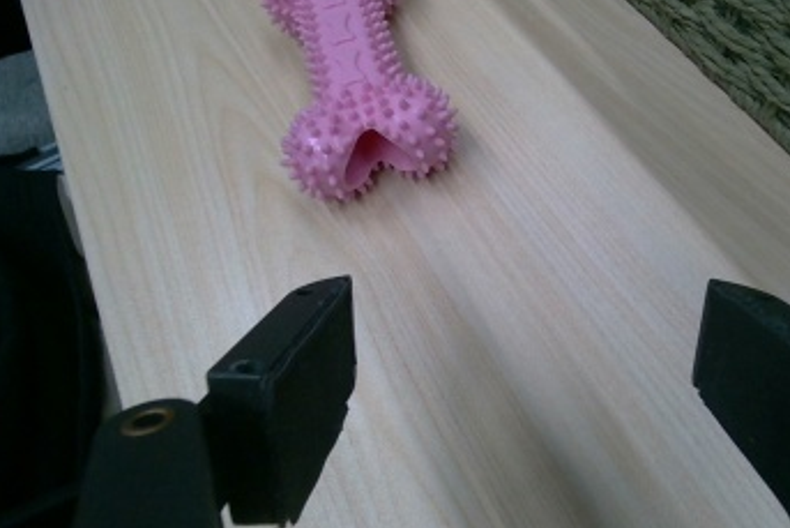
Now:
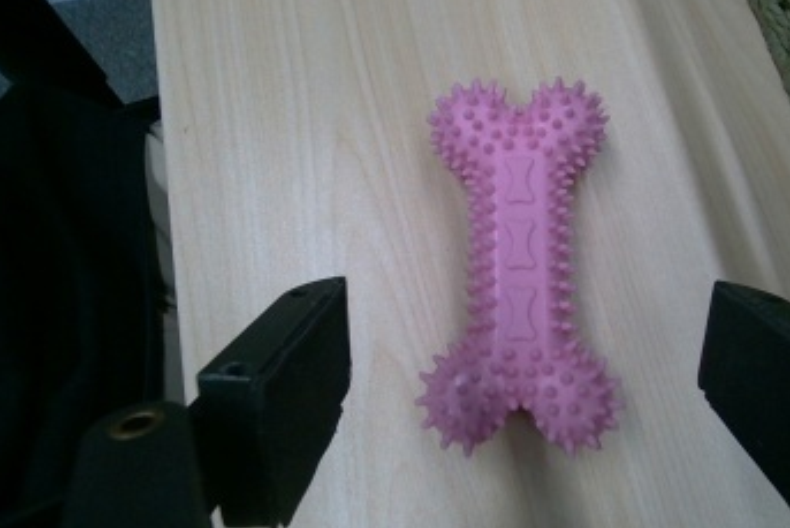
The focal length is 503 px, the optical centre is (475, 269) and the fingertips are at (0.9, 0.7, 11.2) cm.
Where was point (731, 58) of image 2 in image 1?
out of view
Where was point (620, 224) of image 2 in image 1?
[441, 37]
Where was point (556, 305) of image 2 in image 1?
[378, 53]
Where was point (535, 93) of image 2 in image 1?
out of view
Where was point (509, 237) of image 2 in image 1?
[330, 27]
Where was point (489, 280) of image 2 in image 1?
[321, 59]
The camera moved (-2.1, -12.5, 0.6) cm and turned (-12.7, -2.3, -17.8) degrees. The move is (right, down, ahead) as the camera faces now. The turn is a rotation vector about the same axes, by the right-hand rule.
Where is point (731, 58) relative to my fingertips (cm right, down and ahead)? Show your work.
Match in image 1: out of view, so can't triangulate
Estimated depth ≈ 19.0 cm
Right of the camera = (x − centre x) × depth ÷ focal length = (731 − 475) × 19.0 ÷ 503 = 9.7 cm
Down from the camera = (y − centre y) × depth ÷ focal length = (58 − 269) × 19.0 ÷ 503 = -8.0 cm
From the fingertips = (right, down, depth) − fingertips = (9.7, -8.0, 19.0) − (0.9, 0.7, 11.2) = (8.8, -8.7, 7.8) cm
Between the fingers? no
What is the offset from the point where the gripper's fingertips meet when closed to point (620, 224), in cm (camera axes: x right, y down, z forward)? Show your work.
Match in image 1: (441, 37)
Lens distortion: small
Corrected for the turn = (441, 37) rotated by (12.7, 2.3, 17.8) degrees = (560, -111)
Parallax in y = -111 − 224 = -335 px
Pixels from centre = -111 − 269 = -380 px
Depth = (focal length × move down − pixels from centre × move ahead) ÷ parallax = (503 × (-12.5) − (-380) × 0.6) ÷ (-335) = (-6287.5 − (-228)) ÷ (-335) = -6059.5 ÷ (-335) = 18.1 cm
Right of the camera = (x − centre x) × depth ÷ focal length = (620 − 475) × 18.1 ÷ 503 = 5.2 cm
Down from the camera = (y − centre y) × depth ÷ focal length = (224 − 269) × 18.1 ÷ 503 = -1.6 cm
From the fingertips = (right, down, depth) − fingertips = (5.2, -1.6, 18.1) − (0.9, 0.7, 11.2) = (4.3, -2.3, 6.9) cm
Between the fingers? no
